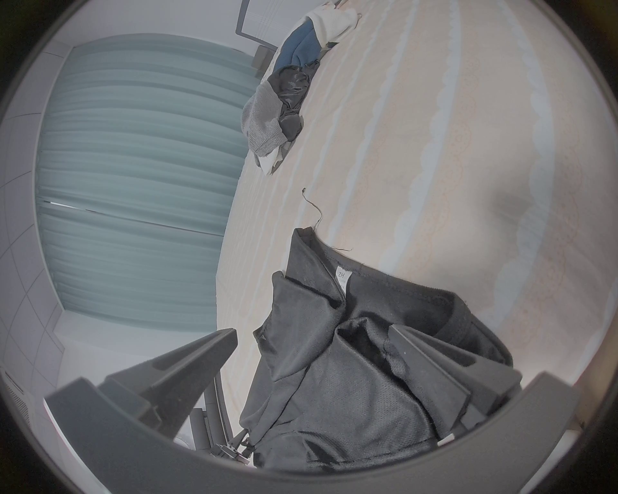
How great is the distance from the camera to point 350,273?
14.5 centimetres

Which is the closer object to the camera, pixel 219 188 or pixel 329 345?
pixel 329 345

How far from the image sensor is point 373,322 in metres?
0.11

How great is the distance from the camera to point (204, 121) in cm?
102.3

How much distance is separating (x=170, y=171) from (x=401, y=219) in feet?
5.59

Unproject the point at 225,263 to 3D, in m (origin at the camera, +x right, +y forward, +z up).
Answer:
(-0.469, 0.882, -0.087)

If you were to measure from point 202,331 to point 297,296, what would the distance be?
2727mm

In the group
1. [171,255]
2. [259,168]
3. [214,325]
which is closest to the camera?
[259,168]

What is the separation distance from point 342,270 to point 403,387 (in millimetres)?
106

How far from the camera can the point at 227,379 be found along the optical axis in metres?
0.58

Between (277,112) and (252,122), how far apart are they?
6.8cm

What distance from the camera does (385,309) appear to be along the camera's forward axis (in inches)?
4.35

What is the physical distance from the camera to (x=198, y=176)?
1.23m

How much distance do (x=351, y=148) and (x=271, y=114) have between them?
0.833 ft

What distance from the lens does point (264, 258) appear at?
34.0 centimetres

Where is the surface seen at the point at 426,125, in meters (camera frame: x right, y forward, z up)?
(0.093, 0.096, 0.097)

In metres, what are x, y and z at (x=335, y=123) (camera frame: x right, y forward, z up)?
(0.037, 0.201, 0.175)

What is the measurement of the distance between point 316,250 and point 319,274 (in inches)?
1.27

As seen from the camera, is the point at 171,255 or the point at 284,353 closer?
the point at 284,353

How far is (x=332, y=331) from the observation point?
0.13 meters

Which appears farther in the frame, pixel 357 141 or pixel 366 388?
pixel 357 141

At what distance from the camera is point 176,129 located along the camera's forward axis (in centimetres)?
94.9

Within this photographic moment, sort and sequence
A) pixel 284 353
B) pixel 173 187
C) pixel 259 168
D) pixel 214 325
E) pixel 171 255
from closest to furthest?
pixel 284 353 < pixel 259 168 < pixel 173 187 < pixel 171 255 < pixel 214 325
